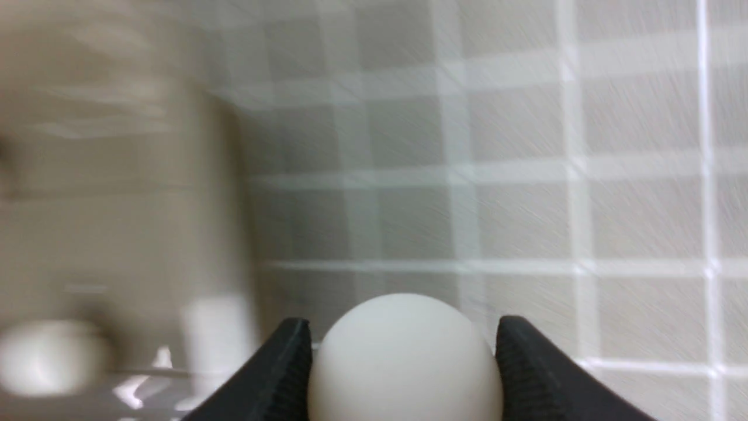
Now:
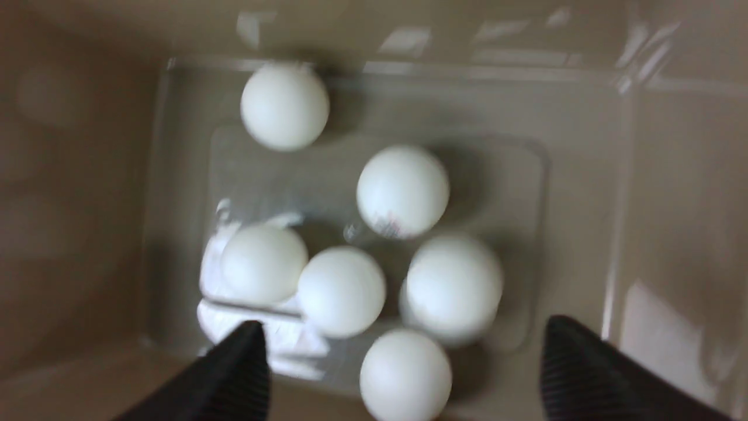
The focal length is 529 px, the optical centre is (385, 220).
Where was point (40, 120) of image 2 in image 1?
out of view
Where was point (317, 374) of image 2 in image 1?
out of view
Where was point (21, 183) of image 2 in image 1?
out of view
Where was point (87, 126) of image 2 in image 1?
out of view
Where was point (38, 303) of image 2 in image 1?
out of view
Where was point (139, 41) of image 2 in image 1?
out of view
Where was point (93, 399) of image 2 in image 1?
out of view
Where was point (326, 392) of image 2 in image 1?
out of view
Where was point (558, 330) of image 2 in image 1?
on the gripper
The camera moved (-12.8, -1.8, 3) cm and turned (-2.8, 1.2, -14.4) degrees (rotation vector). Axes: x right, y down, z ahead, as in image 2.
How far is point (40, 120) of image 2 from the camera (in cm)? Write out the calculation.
In image 1: out of view, so can't triangulate
Estimated depth: about 24.4 cm
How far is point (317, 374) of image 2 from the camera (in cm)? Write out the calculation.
In image 1: out of view, so can't triangulate
Estimated depth: about 27.7 cm
